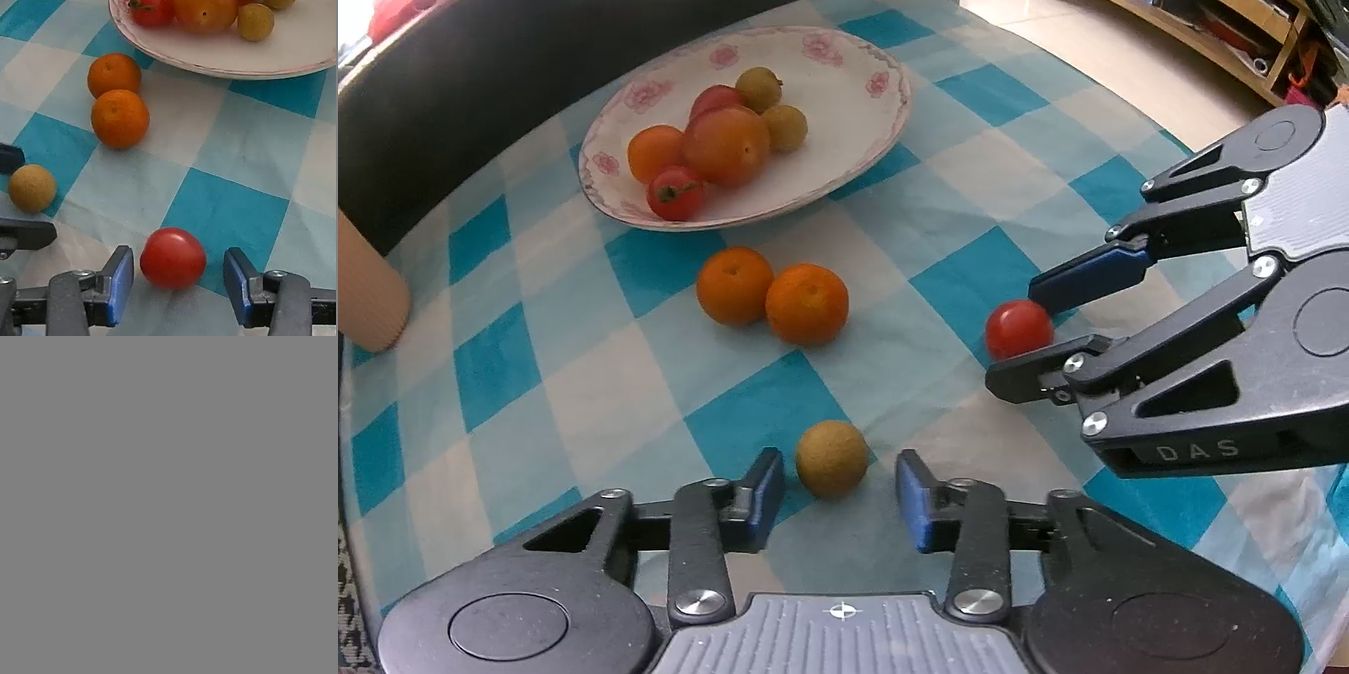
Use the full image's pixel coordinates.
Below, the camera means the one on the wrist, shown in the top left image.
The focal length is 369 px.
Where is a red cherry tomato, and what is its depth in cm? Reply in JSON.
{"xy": [173, 258], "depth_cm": 13.6}
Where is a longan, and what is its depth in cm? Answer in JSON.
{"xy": [31, 188], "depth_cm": 17.9}
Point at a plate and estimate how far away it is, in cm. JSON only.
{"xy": [323, 46], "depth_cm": 21.6}
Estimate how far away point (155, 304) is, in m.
0.17
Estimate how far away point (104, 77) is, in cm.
20.8
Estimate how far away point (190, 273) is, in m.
0.14
